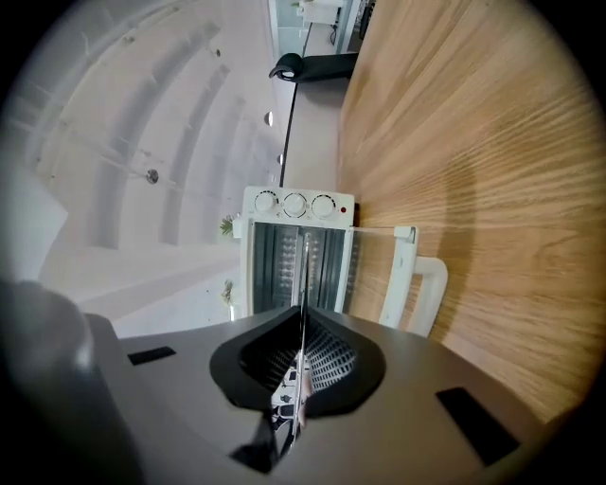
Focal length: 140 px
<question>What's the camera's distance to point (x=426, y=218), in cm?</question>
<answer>12.9</answer>
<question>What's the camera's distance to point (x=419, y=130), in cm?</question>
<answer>12.3</answer>
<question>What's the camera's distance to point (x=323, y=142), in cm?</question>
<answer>59.1</answer>
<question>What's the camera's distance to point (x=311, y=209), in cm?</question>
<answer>30.0</answer>
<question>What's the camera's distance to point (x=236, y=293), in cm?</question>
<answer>35.3</answer>
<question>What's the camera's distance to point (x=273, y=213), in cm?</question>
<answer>30.0</answer>
